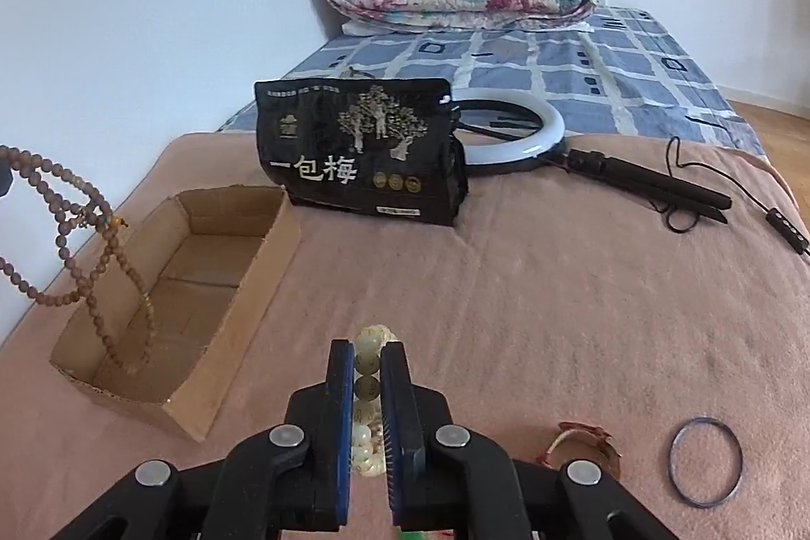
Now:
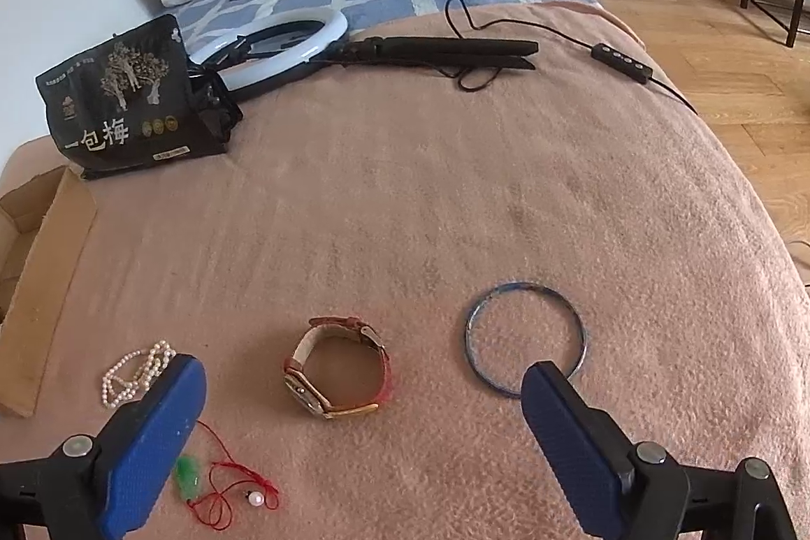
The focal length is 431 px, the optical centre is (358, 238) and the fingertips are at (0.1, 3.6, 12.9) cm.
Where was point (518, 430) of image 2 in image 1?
[690, 531]
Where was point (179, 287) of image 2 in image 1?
[415, 357]
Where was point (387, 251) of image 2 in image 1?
[618, 372]
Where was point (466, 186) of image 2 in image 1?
[676, 325]
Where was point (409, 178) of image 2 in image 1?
[632, 306]
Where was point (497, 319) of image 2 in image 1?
[691, 444]
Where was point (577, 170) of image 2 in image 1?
[753, 330]
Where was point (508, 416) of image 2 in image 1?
[687, 519]
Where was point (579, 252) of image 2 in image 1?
[747, 400]
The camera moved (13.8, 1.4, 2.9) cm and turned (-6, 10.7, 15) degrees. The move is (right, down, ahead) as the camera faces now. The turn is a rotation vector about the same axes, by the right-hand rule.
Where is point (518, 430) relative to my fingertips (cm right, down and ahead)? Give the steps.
In image 1: (690, 531)
Lens distortion: too large to triangulate
Depth by eye ≈ 19.2 cm
Right of the camera ≈ 8.1 cm
Down from the camera ≈ 9.7 cm
From the fingertips = (right, down, depth) − fingertips = (8.1, 9.7, 19.2) − (0.1, 3.6, 12.9) = (8.0, 6.1, 6.3) cm
Is that point where the fingertips would close? no
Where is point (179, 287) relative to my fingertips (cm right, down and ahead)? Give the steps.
In image 1: (415, 357)
Lens distortion: too large to triangulate
Depth by eye ≈ 31.0 cm
Right of the camera ≈ -13.8 cm
Down from the camera ≈ 3.7 cm
From the fingertips = (right, down, depth) − fingertips = (-13.8, 3.7, 31.0) − (0.1, 3.6, 12.9) = (-13.9, 0.1, 18.1) cm
Is that point where the fingertips would close? no
